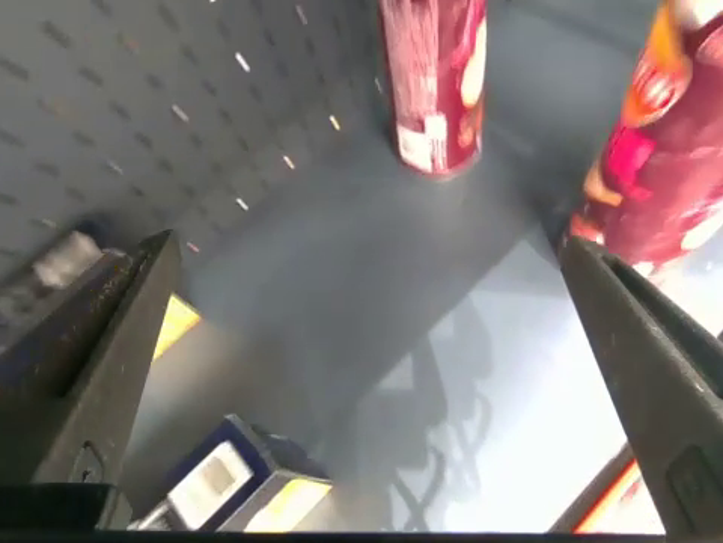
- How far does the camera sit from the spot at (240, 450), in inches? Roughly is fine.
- approximately 8 in
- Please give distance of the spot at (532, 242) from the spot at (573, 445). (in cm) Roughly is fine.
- approximately 13 cm
